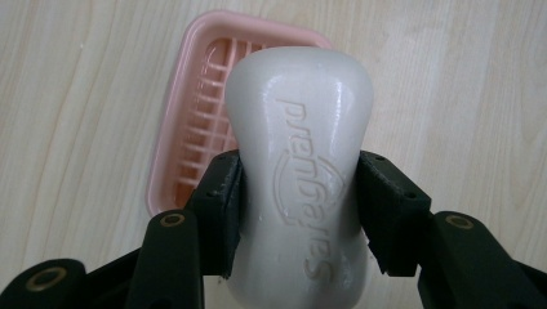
- Between point [145, 207] and point [17, 265], what's the distance in centimetres?
= 8.6
- Of point [484, 295] and point [216, 104], which has the smaller depth?
= point [484, 295]
- what is distance of point [236, 19] to the camera
Use centimetres.
= 15.1
- Give me the depth of point [32, 49]. Use centimetres.
= 17.7
- distance camera point [129, 101]
Use centimetres.
= 17.7
- How far from point [236, 19] is point [129, 101] in centimetres?
= 8.6
- More than 9 centimeters between the camera and point [145, 207]? (yes/no)
= yes
- Say the depth of point [17, 265]. Use centimetres.
= 17.3
